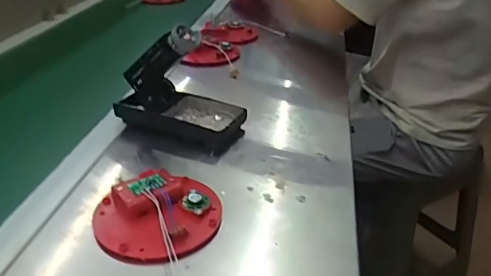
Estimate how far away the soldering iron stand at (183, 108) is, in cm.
59.8
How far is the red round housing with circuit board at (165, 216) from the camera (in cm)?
44.0
